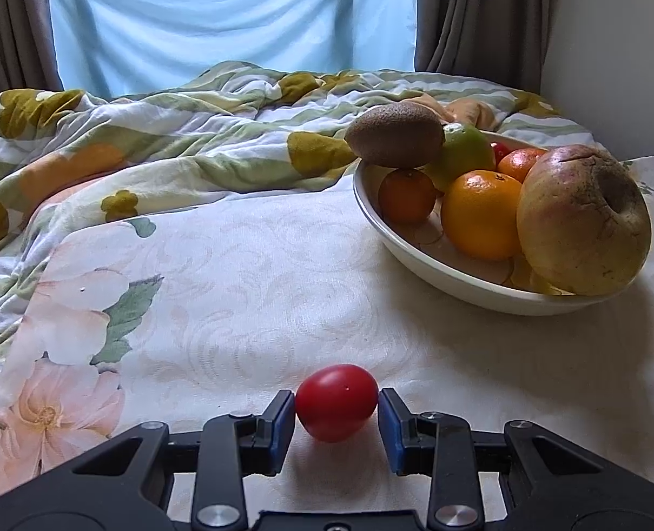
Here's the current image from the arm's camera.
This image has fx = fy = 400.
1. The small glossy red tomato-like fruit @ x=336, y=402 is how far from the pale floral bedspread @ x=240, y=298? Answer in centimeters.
About 10.2 centimeters, straight-line.
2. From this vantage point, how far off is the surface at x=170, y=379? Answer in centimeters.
Approximately 18.0 centimeters.
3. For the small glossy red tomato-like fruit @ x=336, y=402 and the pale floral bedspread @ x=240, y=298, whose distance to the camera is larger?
the pale floral bedspread
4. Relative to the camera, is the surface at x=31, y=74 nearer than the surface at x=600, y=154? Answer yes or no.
no
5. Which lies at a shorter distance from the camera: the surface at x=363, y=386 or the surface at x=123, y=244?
The surface at x=363, y=386 is closer.
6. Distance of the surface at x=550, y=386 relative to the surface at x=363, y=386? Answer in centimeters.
Best guess: 10.1 centimeters.
